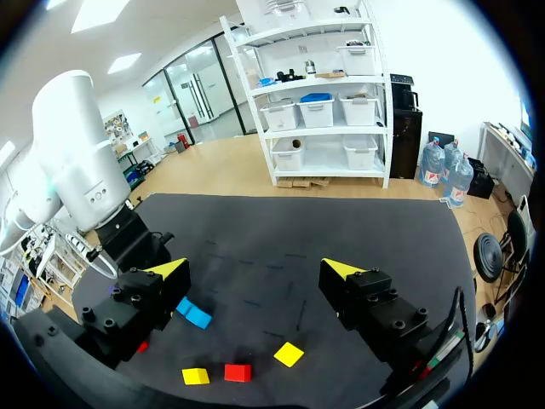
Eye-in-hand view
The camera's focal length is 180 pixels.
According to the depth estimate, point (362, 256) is 0.29 m from the camera.
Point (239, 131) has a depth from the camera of 3.58 m.
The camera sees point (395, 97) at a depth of 1.02 m.
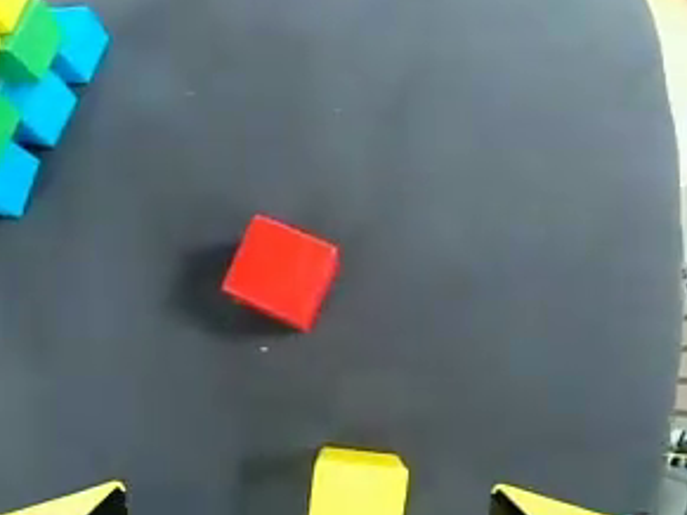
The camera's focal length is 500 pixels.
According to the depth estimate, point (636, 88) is 0.22 m from the camera.
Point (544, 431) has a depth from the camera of 0.18 m.
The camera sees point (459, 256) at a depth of 0.20 m.
